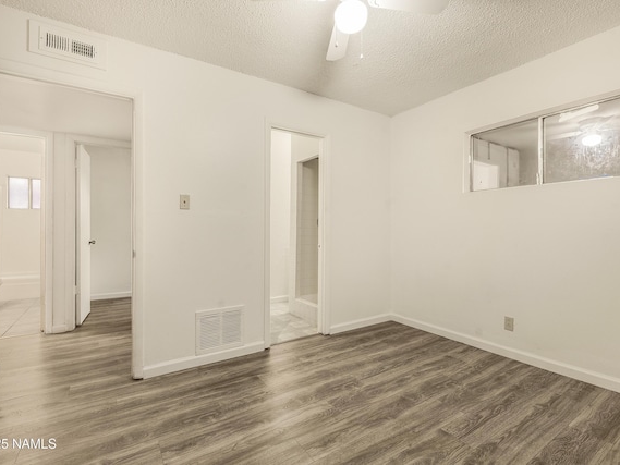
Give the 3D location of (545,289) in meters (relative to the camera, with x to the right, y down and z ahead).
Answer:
(1.92, 0.46, 2.44)

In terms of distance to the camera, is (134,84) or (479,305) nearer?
(134,84)

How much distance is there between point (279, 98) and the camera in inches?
117

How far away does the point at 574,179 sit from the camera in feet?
7.61

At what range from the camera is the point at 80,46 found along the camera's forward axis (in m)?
2.17

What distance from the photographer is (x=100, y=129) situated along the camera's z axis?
142 inches

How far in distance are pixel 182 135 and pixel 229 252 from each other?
103cm

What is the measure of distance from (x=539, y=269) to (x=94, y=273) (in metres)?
5.88

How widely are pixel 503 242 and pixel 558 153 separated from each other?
0.83 meters

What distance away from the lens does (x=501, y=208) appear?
274cm

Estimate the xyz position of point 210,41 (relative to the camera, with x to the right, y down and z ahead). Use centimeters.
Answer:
(-75, -144, 233)

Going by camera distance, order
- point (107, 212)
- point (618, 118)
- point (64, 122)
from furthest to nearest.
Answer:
point (107, 212), point (64, 122), point (618, 118)

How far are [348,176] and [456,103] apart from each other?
1323 mm

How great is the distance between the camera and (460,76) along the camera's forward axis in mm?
2797

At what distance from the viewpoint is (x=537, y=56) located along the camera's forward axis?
244 centimetres

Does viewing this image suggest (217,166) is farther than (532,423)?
Yes

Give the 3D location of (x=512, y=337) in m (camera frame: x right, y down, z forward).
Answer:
(1.78, 0.92, 2.64)

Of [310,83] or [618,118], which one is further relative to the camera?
[310,83]

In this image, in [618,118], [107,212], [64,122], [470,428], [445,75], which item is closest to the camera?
[470,428]

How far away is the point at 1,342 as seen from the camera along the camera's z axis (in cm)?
307

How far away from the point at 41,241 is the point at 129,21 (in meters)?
2.68

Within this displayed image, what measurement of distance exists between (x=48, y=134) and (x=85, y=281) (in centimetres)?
176

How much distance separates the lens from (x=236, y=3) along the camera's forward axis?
1.93 metres
